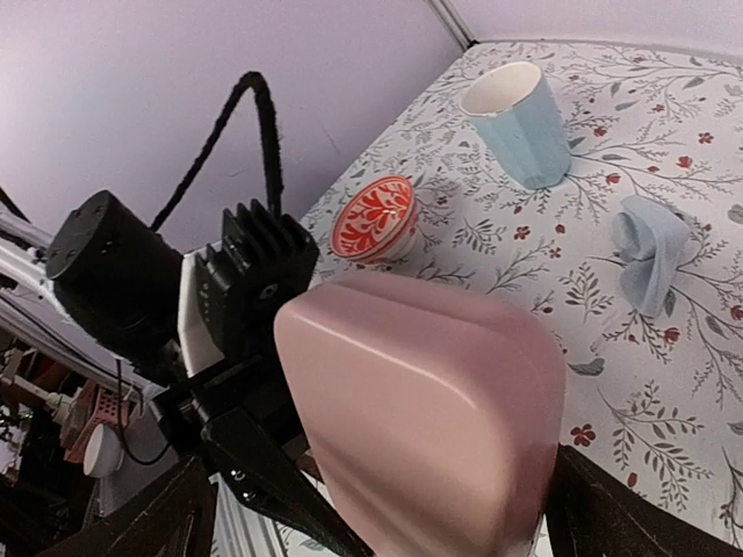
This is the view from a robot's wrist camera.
Which way should I jog the tool to line it up with the floral table cover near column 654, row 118, left or right?
right
Which way should I jog the tool to line it up with the light blue cup, left or right?
right
How should the TCP move, along its own three axes, to reach the pink case near column 426, row 385?
0.7 centimeters right, then 4.5 centimeters up, then 1.4 centimeters back
Quick check: fingertips to the floral table cover, along the approach axis, how far?
roughly 28.8 centimeters
Ignoring left-right and up-down, how far ahead of the fingers along the approach axis is the light blue cup?
roughly 26.3 centimeters
